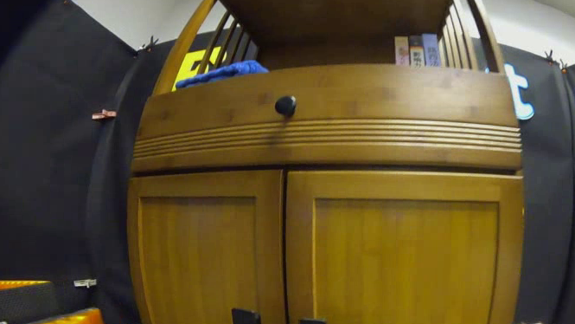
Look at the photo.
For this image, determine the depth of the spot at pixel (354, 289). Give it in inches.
10.6 in.
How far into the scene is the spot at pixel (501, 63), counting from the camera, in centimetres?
29.2 cm.
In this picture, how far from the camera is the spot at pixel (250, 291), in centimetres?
30.7 cm.
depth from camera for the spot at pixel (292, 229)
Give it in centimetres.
30.7 cm.
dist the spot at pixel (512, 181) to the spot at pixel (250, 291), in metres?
0.350 m.
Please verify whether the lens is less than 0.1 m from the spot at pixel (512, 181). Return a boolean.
False
